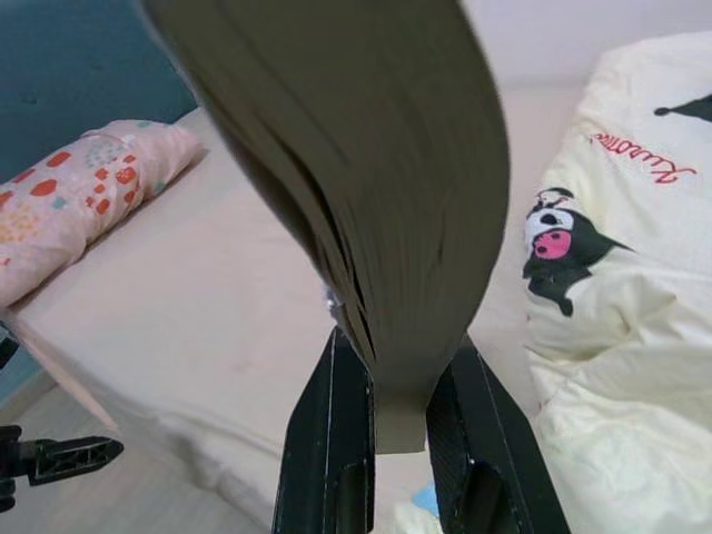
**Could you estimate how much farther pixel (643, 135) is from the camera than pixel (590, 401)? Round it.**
Approx. 10 inches.

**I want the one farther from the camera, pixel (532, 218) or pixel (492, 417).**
Pixel (532, 218).

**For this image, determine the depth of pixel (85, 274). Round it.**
Approx. 38 inches.

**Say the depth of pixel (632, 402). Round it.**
Approx. 13 inches.

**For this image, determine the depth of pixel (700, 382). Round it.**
Approx. 11 inches.

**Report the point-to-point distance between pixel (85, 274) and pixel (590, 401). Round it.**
Approx. 39 inches.

